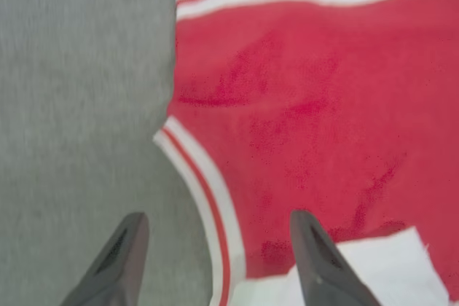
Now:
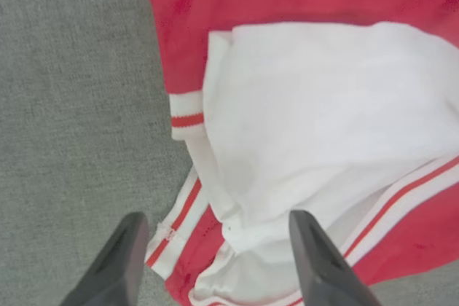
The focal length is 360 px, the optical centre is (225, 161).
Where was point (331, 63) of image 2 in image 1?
hidden
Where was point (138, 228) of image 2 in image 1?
on the gripper
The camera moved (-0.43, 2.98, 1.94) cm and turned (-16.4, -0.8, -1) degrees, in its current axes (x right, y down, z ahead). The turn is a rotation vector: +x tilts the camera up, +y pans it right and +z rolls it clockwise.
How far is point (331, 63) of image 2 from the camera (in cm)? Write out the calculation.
In image 1: hidden, so can't triangulate
Estimated depth ≈ 16.2 cm
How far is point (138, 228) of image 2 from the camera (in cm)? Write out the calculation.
In image 1: it moves with the camera, so can't triangulate
Estimated depth ≈ 9.9 cm
